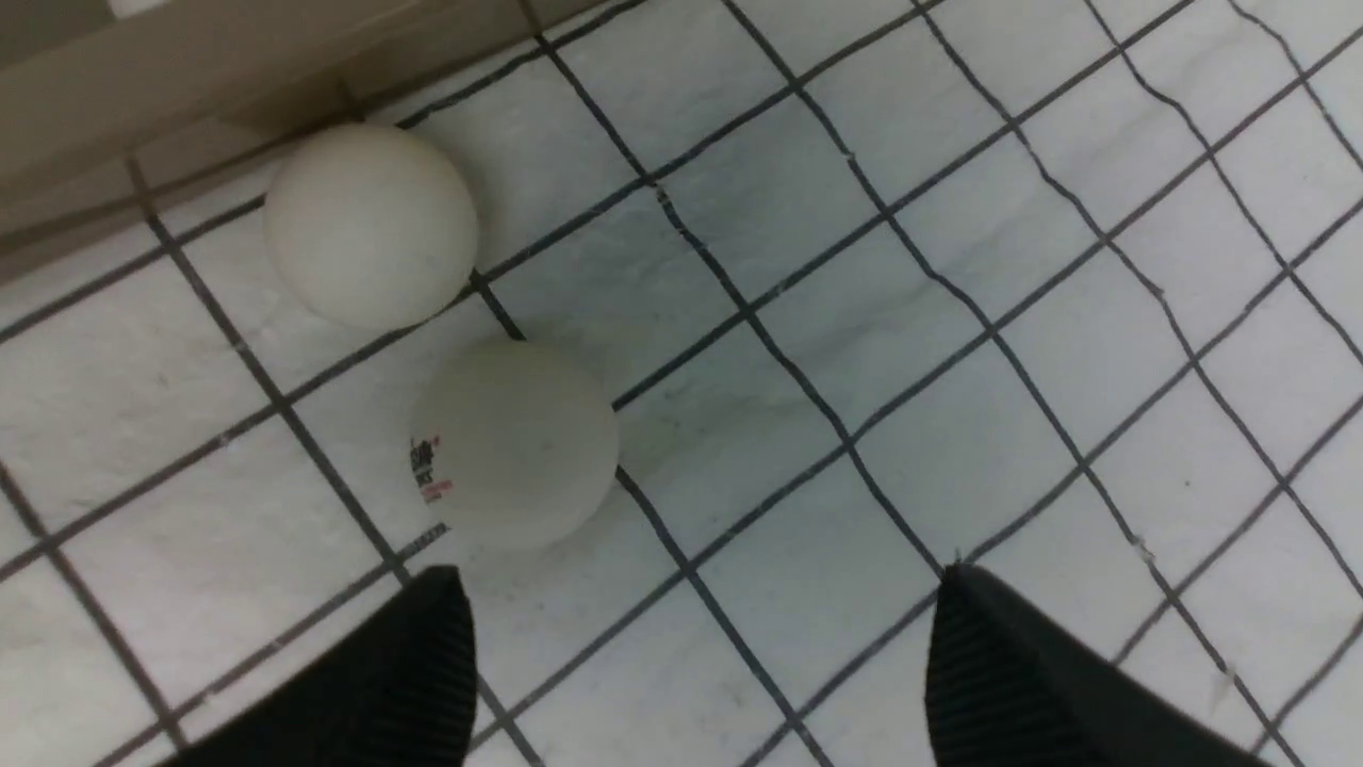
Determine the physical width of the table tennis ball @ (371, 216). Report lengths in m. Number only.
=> 0.039
